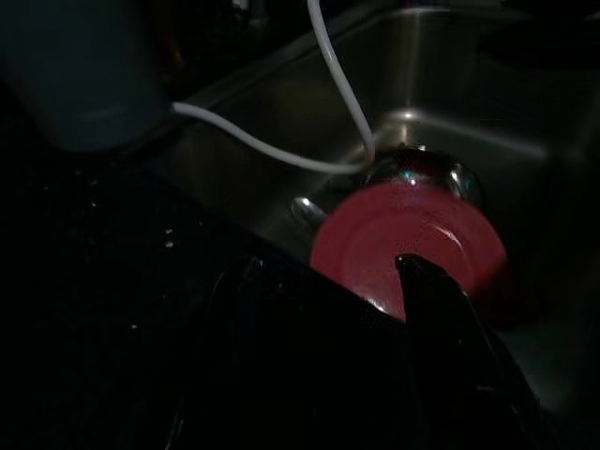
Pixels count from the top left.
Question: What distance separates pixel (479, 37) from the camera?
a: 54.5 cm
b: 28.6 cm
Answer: a

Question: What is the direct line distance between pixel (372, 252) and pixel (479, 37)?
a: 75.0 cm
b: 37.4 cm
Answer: b

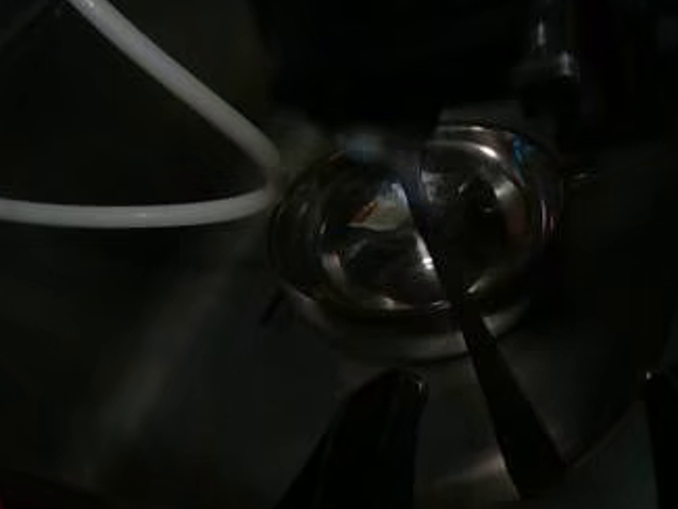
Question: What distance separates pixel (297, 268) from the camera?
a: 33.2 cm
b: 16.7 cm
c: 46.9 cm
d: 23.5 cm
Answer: c

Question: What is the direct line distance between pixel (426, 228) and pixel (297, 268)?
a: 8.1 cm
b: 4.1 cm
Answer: a

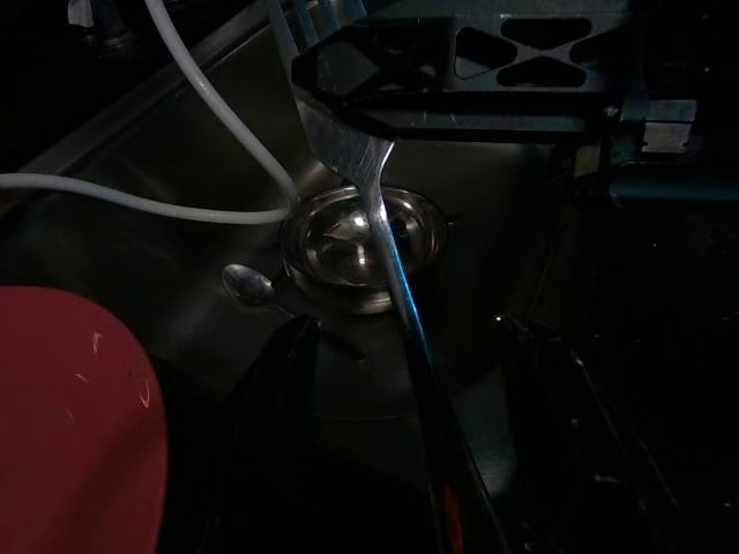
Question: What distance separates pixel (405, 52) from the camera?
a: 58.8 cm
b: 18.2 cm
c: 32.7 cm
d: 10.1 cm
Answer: d

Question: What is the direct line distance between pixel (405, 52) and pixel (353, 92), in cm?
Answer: 1.4 cm

